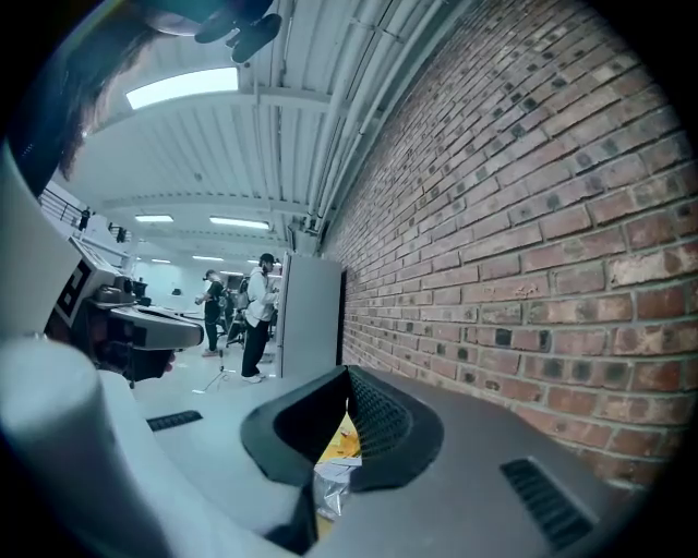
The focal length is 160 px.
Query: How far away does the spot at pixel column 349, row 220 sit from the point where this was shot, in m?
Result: ~1.8 m
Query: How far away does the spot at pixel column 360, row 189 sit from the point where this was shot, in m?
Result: ~1.5 m
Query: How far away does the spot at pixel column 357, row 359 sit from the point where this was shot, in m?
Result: ~1.2 m
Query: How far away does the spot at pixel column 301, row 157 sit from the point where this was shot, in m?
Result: ~1.8 m
